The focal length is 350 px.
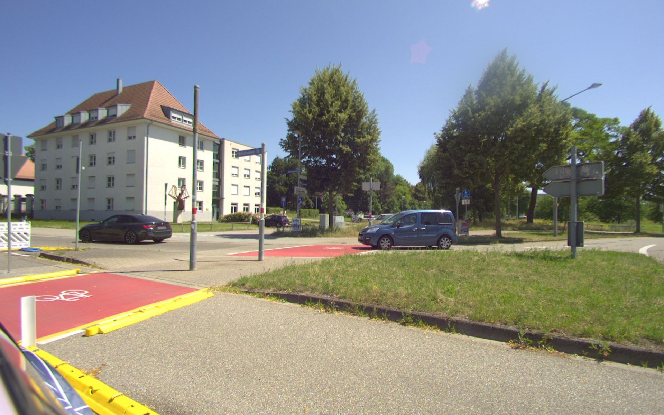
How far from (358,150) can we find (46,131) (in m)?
50.7

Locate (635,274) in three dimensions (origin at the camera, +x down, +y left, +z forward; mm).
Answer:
(1493, -6964, 7786)

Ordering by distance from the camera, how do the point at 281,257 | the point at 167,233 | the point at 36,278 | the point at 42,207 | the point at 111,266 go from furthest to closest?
the point at 42,207, the point at 167,233, the point at 281,257, the point at 111,266, the point at 36,278

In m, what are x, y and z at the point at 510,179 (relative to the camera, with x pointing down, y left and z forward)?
(-1.89, -13.14, 24.69)

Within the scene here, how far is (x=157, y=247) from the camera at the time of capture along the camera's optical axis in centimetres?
1582

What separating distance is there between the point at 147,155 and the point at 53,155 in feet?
64.0

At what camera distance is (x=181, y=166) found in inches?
1780

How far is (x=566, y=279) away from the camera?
7278 millimetres

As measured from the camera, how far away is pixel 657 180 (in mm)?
28892

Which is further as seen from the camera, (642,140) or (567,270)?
(642,140)

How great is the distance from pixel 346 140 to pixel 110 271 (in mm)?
17252

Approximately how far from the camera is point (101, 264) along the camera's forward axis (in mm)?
9466

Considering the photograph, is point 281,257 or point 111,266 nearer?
point 111,266

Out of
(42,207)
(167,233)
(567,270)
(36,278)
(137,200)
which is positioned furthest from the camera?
(42,207)

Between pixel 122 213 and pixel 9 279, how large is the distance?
123ft

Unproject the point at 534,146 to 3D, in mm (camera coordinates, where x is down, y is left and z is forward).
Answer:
(-3792, -13537, 22492)

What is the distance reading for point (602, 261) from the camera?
9.89 m

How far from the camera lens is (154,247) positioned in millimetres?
16121

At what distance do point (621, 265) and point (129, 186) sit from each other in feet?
146

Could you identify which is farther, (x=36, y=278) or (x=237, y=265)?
(x=237, y=265)

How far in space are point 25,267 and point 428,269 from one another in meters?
10.7

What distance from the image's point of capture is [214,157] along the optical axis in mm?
48879

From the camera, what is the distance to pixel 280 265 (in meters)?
10.1
